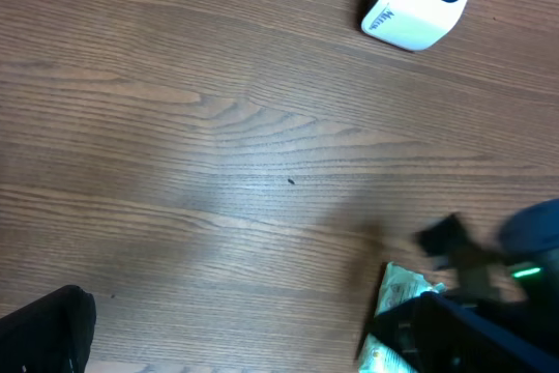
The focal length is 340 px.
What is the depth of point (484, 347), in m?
0.069
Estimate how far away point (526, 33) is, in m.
0.440
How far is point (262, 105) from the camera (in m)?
0.368
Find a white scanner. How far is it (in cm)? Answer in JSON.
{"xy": [409, 24], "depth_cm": 35.8}
